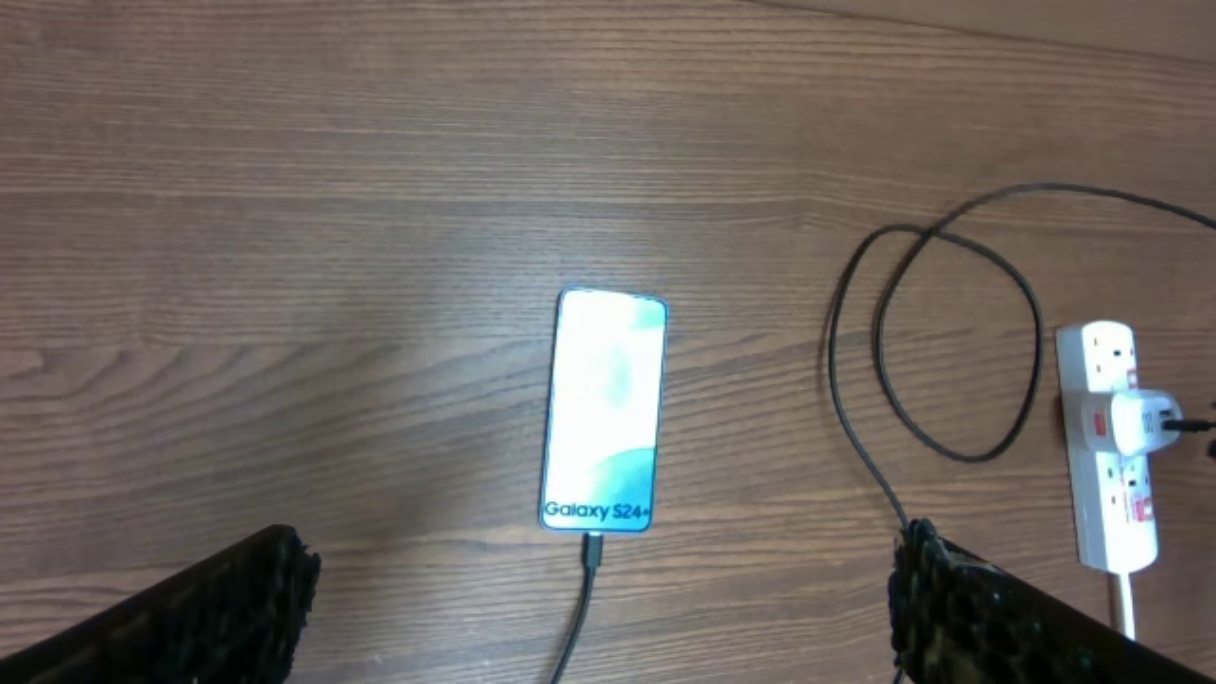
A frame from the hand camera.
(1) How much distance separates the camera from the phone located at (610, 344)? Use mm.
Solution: 416 mm.
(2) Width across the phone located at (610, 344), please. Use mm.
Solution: Maybe 73 mm.
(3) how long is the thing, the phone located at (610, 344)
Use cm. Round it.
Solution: Looks like 16 cm.
